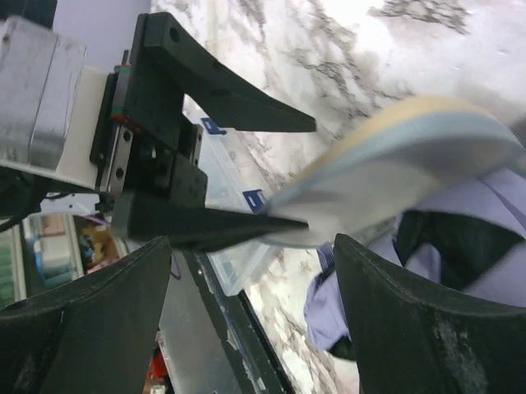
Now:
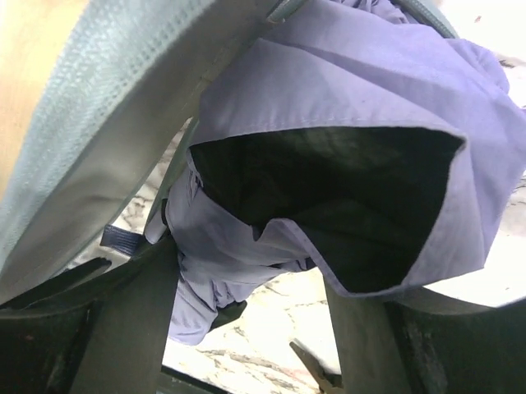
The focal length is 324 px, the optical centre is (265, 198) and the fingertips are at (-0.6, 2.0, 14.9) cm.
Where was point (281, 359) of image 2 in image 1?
[344, 373]
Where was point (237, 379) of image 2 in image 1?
[295, 361]
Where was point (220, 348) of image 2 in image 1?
[304, 328]
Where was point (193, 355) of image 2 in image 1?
[280, 318]
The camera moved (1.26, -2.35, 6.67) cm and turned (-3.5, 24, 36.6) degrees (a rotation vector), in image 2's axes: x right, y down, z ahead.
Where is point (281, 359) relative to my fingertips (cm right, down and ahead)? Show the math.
Match in image 1: (344, 373)
Lens distortion: small
Without the rotation = (344, 373) rotated by (3.5, -24, -36.6) degrees = (290, 305)
Parallax in y = 305 - 359 = -54 px
Pixels from centre = 305 - 198 = 107 px
Depth = (focal length * move down - pixels from centre * move ahead) / parallax = (324 * (-2.35) - 107 * 6.67) / (-54) = (-761.4 - 713.69) / (-54) = -1475.09 / (-54) = 27.3 cm
Right of the camera = (x - centre x) * depth / focal length = (281 - 265) * 27.3 / 324 = 1.3 cm
Down from the camera = (y - centre y) * depth / focal length = (359 - 198) * 27.3 / 324 = 13.6 cm
Offset = (right, down, depth) - fingertips = (1.3, 13.6, 27.3) - (-0.6, 2.0, 14.9) = (1.9, 11.6, 12.4) cm
Is that point where the fingertips would close? no
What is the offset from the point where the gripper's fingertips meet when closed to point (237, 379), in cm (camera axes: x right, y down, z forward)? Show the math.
Match in image 1: (295, 361)
Lens distortion: small
Without the rotation = (295, 361) rotated by (3.5, -24, -36.6) degrees = (251, 329)
Parallax in y = 329 - 379 = -50 px
Pixels from centre = 329 - 198 = 131 px
Depth = (focal length * move down - pixels from centre * move ahead) / parallax = (324 * (-2.35) - 131 * 6.67) / (-50) = (-761.4 - 873.77) / (-50) = -1635.17 / (-50) = 32.7 cm
Right of the camera ~ -2.9 cm
Down from the camera ~ 18.5 cm
Offset = (right, down, depth) - fingertips = (-2.9, 18.5, 32.7) - (-0.6, 2.0, 14.9) = (-2.3, 16.5, 17.8) cm
Is that point where the fingertips would close? no
